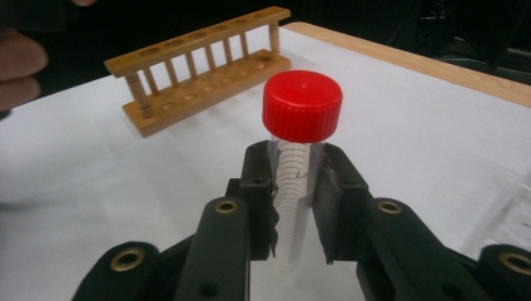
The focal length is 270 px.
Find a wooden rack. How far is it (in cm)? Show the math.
Pixel: (159, 109)
Edges: (194, 31), (223, 99)
Span in the image = √((223 - 194)² + (99 - 31)²) = 74 px
True span ≈ 8.9 cm
Distance = focal length × true span / span in the image = 270 × 8.9 / 74 = 32.5 cm
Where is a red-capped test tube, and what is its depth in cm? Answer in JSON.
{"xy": [303, 95], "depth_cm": 5.8}
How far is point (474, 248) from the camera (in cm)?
19.1
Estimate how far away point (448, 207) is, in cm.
21.8
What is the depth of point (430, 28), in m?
1.532
